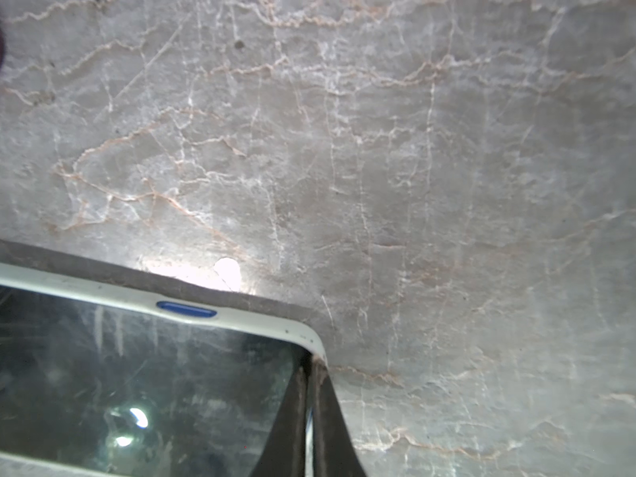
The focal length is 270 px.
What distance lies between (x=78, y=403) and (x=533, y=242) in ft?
0.57

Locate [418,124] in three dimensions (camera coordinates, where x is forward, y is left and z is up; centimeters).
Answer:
(8.7, -3.2, 3.5)

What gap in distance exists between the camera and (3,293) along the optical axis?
3.51 inches

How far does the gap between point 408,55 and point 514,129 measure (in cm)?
4.1

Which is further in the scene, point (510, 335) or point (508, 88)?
point (510, 335)

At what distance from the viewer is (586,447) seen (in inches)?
4.64

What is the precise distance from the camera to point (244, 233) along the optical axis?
0.10 metres

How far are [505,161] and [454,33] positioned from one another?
41 millimetres

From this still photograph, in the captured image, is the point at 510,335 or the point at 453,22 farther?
the point at 510,335

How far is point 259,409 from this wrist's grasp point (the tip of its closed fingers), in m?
0.02

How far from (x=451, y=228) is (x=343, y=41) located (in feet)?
0.22

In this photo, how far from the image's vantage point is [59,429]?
4.07 inches

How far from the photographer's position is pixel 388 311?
0.339 ft

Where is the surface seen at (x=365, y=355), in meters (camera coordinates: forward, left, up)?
(0.108, -0.018, -0.043)

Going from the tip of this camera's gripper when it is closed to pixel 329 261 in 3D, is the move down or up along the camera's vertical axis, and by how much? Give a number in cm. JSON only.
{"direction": "up", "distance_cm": 3.9}

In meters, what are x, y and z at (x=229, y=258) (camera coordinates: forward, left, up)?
(0.099, 0.033, -0.007)

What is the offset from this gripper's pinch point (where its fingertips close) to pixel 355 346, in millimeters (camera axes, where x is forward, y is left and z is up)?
(11, -19, 8)

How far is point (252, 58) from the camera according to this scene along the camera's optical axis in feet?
0.27

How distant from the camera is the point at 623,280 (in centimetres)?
10.0

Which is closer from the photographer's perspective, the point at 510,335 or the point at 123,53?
the point at 123,53

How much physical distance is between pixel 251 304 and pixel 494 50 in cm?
11.2

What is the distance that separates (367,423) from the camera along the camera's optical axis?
0.12 metres

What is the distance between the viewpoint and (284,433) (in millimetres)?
66

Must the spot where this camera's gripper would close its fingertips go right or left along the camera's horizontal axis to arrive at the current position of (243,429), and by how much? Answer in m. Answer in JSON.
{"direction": "left", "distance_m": 0.024}

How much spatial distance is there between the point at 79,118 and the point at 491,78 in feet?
0.44
